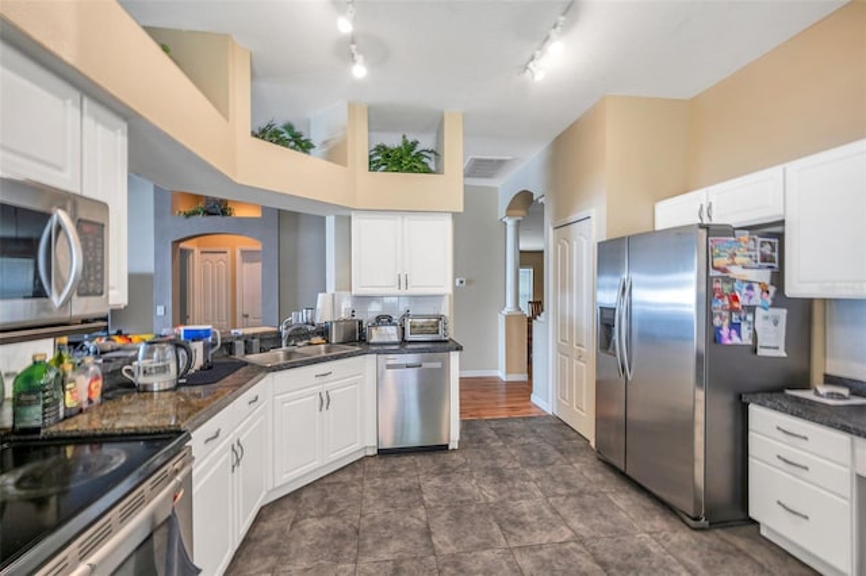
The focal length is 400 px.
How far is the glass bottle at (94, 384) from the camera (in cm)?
175.5
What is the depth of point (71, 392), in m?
1.629
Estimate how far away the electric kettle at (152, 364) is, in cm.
200.6
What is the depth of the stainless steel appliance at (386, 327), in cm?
366.0
